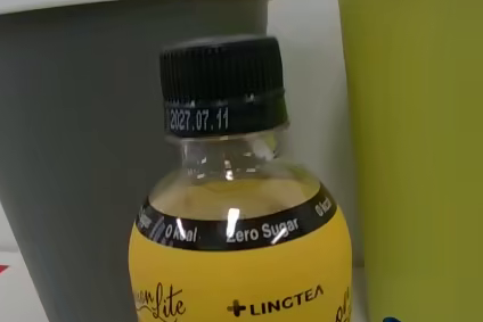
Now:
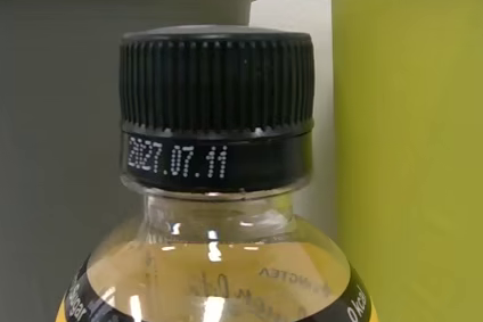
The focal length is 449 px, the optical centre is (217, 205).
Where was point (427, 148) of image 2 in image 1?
[424, 112]
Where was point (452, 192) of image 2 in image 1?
[447, 147]
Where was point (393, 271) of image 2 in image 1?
[407, 222]
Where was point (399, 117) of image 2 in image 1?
[398, 89]
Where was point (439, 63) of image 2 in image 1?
[425, 40]
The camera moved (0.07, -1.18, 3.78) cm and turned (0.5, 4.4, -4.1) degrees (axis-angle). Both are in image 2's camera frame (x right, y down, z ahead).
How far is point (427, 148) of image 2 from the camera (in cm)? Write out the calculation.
Same point in image 1: (424, 112)
Lens distortion: small
With the camera's turn undone = (424, 112) rotated by (-0.5, -4.4, 4.1) degrees = (389, 132)
Shift in x = 389 - 427 = -38 px
Pixels from centre = 389 - 217 = 172 px
Depth = (focal length * move right - pixels from centre * move ahead) / shift = (449 * 0.07 - 172 * 3.78) / (-38) = (31.43 - 650.16) / (-38) = -618.73 / (-38) = 16.3 cm
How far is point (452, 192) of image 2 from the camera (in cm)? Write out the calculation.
Same point in image 1: (447, 147)
Lens distortion: small
With the camera's turn undone = (447, 147) rotated by (-0.5, -4.4, 4.1) degrees = (408, 168)
Shift in x = 408 - 452 = -44 px
Pixels from centre = 408 - 217 = 191 px
Depth = (focal length * move right - pixels from centre * move ahead) / shift = (449 * 0.07 - 191 * 3.78) / (-44) = (31.43 - 721.98) / (-44) = -690.55 / (-44) = 15.7 cm
